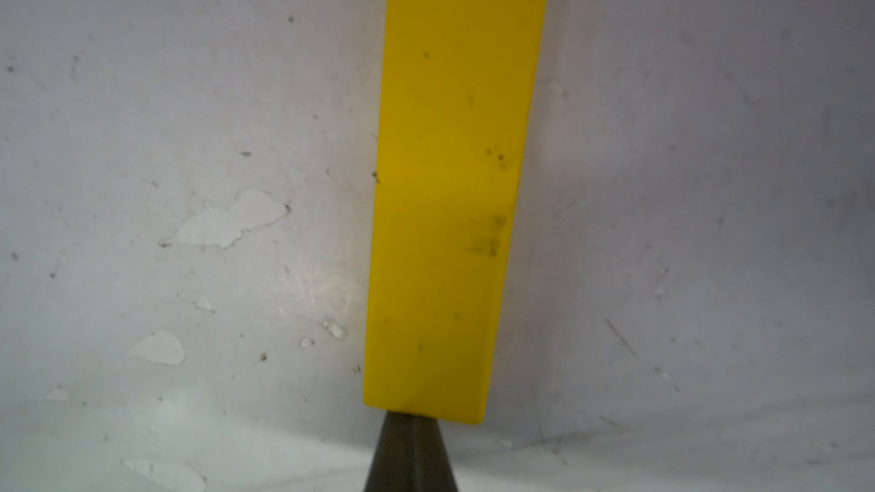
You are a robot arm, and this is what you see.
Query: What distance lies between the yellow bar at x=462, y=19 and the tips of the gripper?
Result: About 3.6 inches from the yellow bar at x=462, y=19.
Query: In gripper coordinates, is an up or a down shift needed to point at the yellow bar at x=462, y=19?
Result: Move the gripper up.
